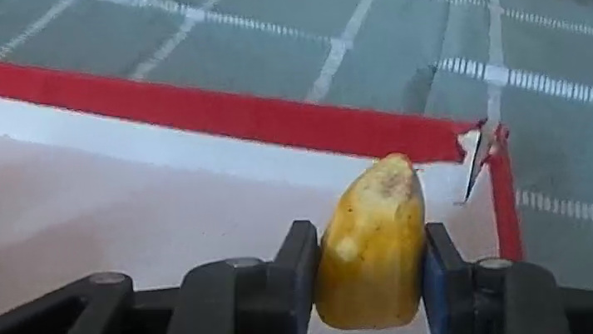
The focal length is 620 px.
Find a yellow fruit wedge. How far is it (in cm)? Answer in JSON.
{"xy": [369, 268], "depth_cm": 12.0}
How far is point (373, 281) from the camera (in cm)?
12.0
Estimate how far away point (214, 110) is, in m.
0.236
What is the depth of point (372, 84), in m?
0.327
